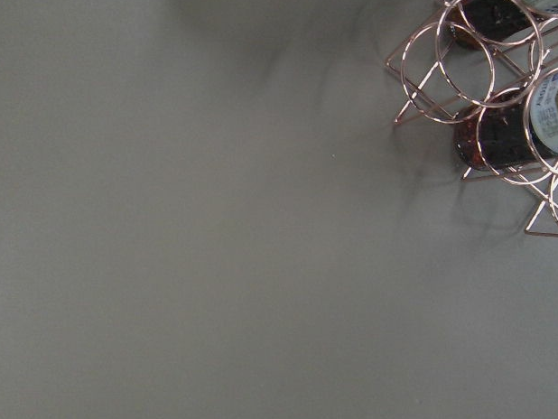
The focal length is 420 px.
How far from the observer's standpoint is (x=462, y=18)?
383 mm

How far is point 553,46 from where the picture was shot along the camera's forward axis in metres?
0.44

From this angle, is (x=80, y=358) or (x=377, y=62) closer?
(x=80, y=358)

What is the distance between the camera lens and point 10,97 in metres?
0.36

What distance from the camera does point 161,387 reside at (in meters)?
0.38

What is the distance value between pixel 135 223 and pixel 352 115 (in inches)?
8.99

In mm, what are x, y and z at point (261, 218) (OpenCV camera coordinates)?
(-17, 9, 395)

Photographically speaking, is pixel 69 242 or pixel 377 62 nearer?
pixel 69 242

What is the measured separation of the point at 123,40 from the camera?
1.241 feet

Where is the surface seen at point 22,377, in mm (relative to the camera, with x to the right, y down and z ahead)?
(-223, 146, 362)

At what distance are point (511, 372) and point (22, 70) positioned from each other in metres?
0.55

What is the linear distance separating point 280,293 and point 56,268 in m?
0.20

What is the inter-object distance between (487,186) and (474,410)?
23.0 cm

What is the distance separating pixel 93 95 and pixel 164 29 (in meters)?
0.09

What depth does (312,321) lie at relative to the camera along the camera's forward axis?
40.2 cm

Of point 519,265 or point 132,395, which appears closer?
point 132,395

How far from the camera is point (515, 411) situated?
433 mm

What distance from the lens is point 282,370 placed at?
0.40 m

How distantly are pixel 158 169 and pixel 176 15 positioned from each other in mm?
142

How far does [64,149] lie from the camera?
0.37 meters

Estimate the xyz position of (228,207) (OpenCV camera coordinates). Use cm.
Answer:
(-4.7, -0.2, 39.1)
